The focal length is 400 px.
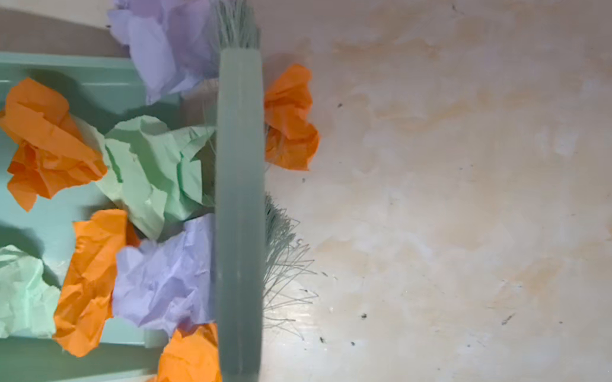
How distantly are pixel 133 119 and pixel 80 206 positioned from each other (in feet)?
0.172

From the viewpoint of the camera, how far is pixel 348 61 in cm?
20.1

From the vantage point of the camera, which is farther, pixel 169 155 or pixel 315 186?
pixel 315 186

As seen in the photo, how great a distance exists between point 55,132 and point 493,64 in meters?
0.206

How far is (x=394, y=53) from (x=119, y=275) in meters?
0.163

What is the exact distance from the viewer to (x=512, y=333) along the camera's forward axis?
24.5cm

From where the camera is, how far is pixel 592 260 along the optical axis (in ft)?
0.810

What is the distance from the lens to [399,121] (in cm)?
21.1

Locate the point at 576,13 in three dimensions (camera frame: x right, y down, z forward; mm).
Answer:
(128, -81, 221)

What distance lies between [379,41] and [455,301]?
0.136 metres

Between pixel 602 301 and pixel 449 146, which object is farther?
pixel 602 301

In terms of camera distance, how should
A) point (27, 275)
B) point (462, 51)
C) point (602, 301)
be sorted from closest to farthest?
point (27, 275) → point (462, 51) → point (602, 301)

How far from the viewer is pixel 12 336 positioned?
17.6 cm

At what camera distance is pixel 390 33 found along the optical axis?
0.667 feet

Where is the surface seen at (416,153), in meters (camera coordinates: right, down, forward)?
(0.054, -0.018, 0.216)

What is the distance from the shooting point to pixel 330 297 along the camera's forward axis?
21.9cm

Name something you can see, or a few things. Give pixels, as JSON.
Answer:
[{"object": "brush", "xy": [239, 208]}, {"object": "paper scraps", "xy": [162, 282]}]

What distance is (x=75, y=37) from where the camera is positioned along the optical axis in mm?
171
